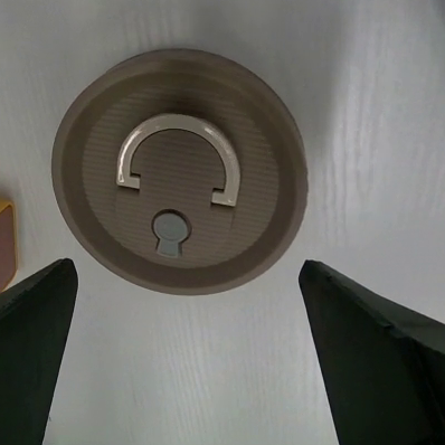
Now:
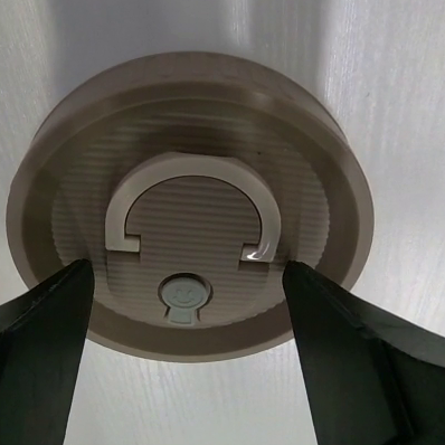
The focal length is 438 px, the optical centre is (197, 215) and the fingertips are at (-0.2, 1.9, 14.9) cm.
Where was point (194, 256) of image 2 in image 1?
[178, 195]
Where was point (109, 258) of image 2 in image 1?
[117, 192]
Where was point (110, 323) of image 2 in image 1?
[114, 250]
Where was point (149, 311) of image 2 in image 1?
[144, 241]
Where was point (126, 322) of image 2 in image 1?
[127, 252]
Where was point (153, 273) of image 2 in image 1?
[148, 207]
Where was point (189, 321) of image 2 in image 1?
[174, 253]
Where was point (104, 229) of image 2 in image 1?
[116, 168]
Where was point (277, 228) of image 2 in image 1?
[238, 178]
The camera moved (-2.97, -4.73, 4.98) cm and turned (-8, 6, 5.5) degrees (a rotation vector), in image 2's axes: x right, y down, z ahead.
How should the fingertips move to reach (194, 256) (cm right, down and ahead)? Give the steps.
Same point in image 1: (178, 195)
Lens distortion: small
Without the rotation = (178, 195) rotated by (8, -6, -5.5) degrees = (126, 137)
Shift in y = 137 - 256 = -119 px
Pixels from centre = 137 - 215 = -78 px
Depth = (focal length * move down - pixels from centre * move ahead) / shift = (438 * (-4.73) - (-78) * 4.98) / (-119) = (-2071.74 - (-388.44)) / (-119) = -1683.3 / (-119) = 14.1 cm
Right of the camera = (x - centre x) * depth / focal length = (194 - 197) * 14.1 / 438 = -0.1 cm
Down from the camera = (y - centre y) * depth / focal length = (256 - 215) * 14.1 / 438 = 1.3 cm
Offset = (right, down, depth) - fingertips = (-0.1, 1.3, 14.1) - (-0.2, 1.9, 14.9) = (0.1, -0.6, -0.8) cm
If I closed now, would that point be between the fingertips? maybe
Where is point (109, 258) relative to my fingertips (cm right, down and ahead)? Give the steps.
Same point in image 1: (117, 192)
Lens distortion: small
Without the rotation = (117, 192) rotated by (8, -6, -5.5) degrees = (62, 139)
Shift in y = 139 - 258 = -119 px
Pixels from centre = 139 - 215 = -76 px
Depth = (focal length * move down - pixels from centre * move ahead) / shift = (438 * (-4.73) - (-76) * 4.98) / (-119) = (-2071.74 - (-378.48)) / (-119) = -1693.26 / (-119) = 14.2 cm
Right of the camera = (x - centre x) * depth / focal length = (109 - 197) * 14.2 / 438 = -2.9 cm
Down from the camera = (y - centre y) * depth / focal length = (258 - 215) * 14.2 / 438 = 1.4 cm
Offset = (right, down, depth) - fingertips = (-2.9, 1.4, 14.2) - (-0.2, 1.9, 14.9) = (-2.7, -0.5, -0.7) cm
If I closed now, would that point be between the fingertips? maybe
